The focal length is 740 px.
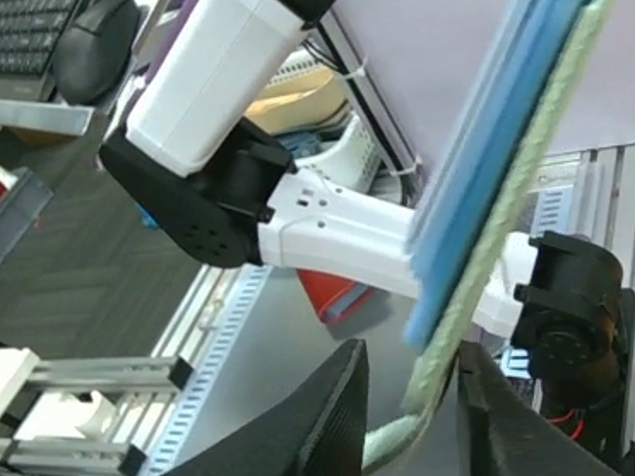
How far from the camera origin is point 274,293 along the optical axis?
0.886m

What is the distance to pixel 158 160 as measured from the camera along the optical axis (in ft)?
1.629

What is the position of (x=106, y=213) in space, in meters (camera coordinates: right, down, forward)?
(-0.860, -0.102, 3.280)

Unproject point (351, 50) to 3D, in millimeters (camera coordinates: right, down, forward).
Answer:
(40, -200, 799)

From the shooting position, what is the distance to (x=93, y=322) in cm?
267.9

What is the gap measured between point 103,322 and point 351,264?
2.260 metres

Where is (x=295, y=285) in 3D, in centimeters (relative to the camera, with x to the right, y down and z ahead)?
(-2.2, 5.5, 87.8)

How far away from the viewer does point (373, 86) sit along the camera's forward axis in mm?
824

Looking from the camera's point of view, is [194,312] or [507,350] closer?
[507,350]

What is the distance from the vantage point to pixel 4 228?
138.29 inches

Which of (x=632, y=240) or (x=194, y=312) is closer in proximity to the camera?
(x=632, y=240)

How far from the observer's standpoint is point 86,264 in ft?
9.904

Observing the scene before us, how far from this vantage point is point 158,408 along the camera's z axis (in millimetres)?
844

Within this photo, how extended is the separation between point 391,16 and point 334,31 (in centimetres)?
6.3

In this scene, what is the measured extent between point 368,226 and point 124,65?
0.743 ft

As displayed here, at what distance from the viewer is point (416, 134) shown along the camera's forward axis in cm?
86.2

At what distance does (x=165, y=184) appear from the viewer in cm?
50.5

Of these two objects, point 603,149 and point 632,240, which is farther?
point 603,149

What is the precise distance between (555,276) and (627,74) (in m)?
0.320

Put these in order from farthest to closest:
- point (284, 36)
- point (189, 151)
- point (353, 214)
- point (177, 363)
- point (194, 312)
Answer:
point (194, 312)
point (177, 363)
point (353, 214)
point (189, 151)
point (284, 36)

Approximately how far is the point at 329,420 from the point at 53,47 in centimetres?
60.4

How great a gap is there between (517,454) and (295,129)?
91.7 cm

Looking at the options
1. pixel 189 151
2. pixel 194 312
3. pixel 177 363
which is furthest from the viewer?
pixel 194 312
